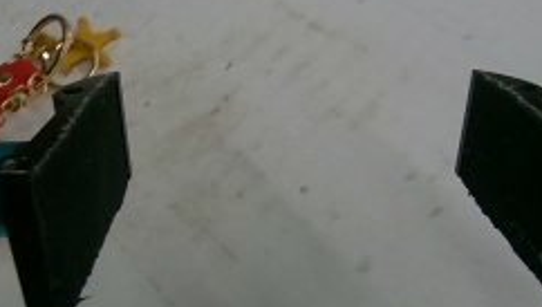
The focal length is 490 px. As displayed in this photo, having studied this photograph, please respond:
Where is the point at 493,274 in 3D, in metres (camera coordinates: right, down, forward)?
(0.069, 0.037, 0.154)

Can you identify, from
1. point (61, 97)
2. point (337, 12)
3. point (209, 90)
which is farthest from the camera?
point (337, 12)

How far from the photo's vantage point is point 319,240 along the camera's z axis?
0.158 metres

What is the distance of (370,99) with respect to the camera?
190 mm

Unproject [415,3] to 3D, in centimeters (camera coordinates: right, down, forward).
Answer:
(6.6, -6.9, 22.1)

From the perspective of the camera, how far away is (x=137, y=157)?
17.2 centimetres

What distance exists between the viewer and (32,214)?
7.3 cm

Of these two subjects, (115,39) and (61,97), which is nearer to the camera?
(61,97)

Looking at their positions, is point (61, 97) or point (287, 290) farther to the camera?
point (287, 290)

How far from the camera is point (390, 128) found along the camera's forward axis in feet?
0.600

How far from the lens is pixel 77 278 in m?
0.085

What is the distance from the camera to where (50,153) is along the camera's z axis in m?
0.077

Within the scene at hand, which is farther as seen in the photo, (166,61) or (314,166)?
(166,61)

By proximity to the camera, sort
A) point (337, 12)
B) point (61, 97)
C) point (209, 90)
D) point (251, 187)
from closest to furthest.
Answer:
1. point (61, 97)
2. point (251, 187)
3. point (209, 90)
4. point (337, 12)

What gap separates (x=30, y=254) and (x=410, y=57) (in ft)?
0.555

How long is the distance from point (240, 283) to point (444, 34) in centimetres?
13.8

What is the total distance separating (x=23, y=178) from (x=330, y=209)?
110 mm

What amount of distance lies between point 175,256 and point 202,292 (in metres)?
0.014

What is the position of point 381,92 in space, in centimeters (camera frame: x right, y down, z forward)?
(4.3, -2.4, 19.2)

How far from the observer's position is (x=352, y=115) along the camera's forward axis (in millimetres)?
186

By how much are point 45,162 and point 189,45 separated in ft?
0.442

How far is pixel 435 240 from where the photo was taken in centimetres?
16.0

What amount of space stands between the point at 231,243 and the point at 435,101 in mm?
97
